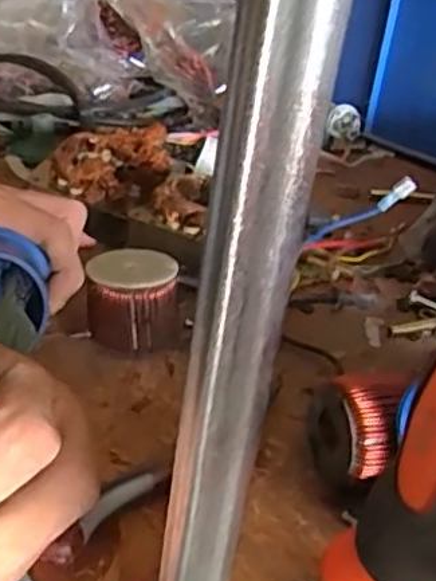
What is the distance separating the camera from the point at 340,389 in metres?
0.331

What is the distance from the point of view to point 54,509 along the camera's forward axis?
0.209 metres

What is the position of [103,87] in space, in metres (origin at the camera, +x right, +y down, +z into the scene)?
(-0.116, -0.205, 0.765)

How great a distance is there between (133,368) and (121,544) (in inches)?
4.82

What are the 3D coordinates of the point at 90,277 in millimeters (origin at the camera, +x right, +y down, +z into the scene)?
(-69, -7, 406)

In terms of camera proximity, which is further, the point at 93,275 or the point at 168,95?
the point at 168,95

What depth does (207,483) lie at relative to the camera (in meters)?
0.136

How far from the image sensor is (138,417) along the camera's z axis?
0.375 metres

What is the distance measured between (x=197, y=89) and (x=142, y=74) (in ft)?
0.321

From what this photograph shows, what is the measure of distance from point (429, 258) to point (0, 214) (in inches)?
12.00

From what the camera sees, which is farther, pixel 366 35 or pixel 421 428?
pixel 366 35

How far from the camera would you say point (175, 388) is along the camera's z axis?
403 millimetres

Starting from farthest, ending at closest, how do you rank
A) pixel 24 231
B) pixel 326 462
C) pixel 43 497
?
pixel 24 231 > pixel 326 462 > pixel 43 497

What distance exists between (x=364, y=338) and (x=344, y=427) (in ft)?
0.477

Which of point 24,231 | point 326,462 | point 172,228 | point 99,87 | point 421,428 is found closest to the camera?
point 421,428

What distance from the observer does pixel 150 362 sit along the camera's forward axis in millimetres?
416

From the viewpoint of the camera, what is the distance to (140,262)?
43.0 centimetres

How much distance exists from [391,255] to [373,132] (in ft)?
0.974

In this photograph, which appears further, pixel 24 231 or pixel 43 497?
pixel 24 231

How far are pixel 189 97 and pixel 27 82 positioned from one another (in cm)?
16.5

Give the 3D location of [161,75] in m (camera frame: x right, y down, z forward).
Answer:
(-0.060, -0.226, 0.797)

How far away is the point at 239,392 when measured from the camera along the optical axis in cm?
12.8

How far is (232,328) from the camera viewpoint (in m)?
0.120
